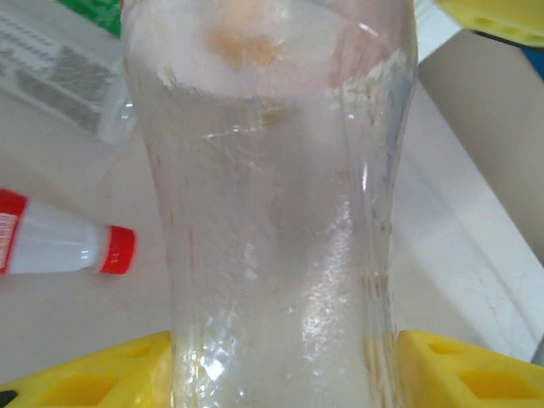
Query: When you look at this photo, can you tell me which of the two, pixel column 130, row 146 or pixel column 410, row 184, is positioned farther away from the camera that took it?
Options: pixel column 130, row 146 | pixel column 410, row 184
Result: pixel column 410, row 184
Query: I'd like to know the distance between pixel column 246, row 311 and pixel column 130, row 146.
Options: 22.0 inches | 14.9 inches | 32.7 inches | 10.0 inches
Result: 10.0 inches
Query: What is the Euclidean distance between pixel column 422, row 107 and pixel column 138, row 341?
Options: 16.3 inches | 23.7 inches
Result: 23.7 inches
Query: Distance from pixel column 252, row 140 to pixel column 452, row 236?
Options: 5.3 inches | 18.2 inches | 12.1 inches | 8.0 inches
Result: 18.2 inches
